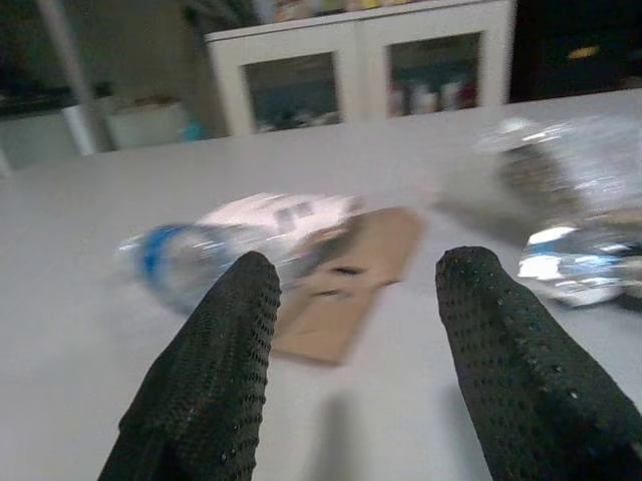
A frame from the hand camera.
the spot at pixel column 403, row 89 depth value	106.7 cm.
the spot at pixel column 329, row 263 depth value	26.6 cm.
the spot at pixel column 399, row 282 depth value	24.6 cm.
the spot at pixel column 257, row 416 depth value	7.7 cm.
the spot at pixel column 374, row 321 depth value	21.5 cm.
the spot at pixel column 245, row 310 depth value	7.5 cm.
